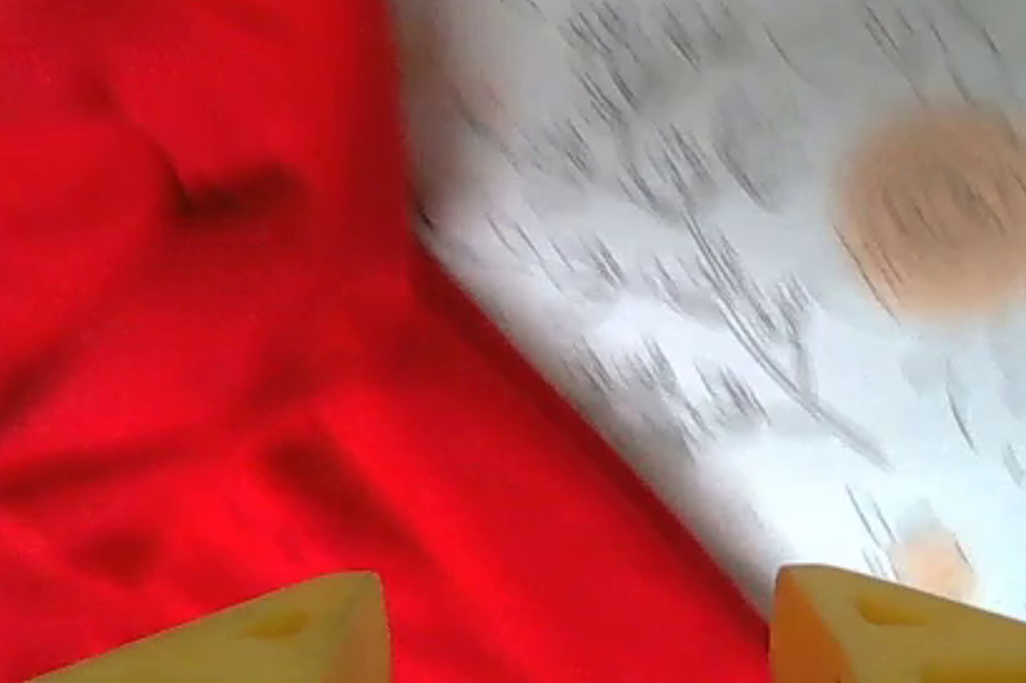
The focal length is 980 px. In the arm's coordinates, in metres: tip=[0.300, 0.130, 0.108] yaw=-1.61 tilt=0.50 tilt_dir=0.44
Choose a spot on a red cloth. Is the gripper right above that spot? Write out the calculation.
Red cloth: at (123, 361)
Spot straight below the gripper: (695, 428)
Error right in the image ≈ -0.094 m
Error up in the image ≈ 0.016 m
Image right, in the arm's axes = (cos(yaw), sin(yaw)) = (cos(-1.61), sin(-1.61)) = (-0.039, -0.999)
Image up, in the arm's axes = (-sin(yaw), cos(yaw)) = (0.999, -0.039)
Move = error right × image right + error up × image up = -0.094 × (-0.039, -0.999) + 0.016 × (0.999, -0.039) = (0.020, 0.093) m
New position = tip + move = (0.300, 0.130) + (0.020, 0.093) = (0.320, 0.223) m
Distance to move = √(0.020² + 0.093²) = 0.095 m
Lined up (within 0.02 m)? 0.095 ≥ 0.02, so no
